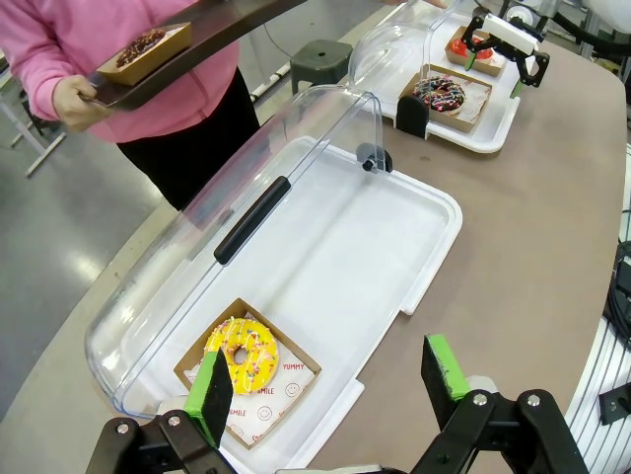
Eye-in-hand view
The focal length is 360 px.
> the depth at pixel 607,105?
1: 0.377 metres 2: 0.554 metres 3: 0.256 metres
2
> For pixel 185,454 and pixel 563,182, which is farther from the camera?
1: pixel 563,182 2: pixel 185,454
1
> Checking: how far is pixel 331,329 from my camera right now?
1: 0.437 metres 2: 0.234 metres
1
> Need depth of pixel 410,322 from the camera.
1: 0.284 metres 2: 0.430 metres
2
> Checking: how far is pixel 12,250 from my camera right now?
1: 1.852 metres 2: 1.117 metres 3: 5.085 metres 4: 3.069 metres
1
> Estimate how far pixel 185,454 lies from pixel 563,182 in the physical scene.
1: 0.626 metres 2: 1.076 metres
1
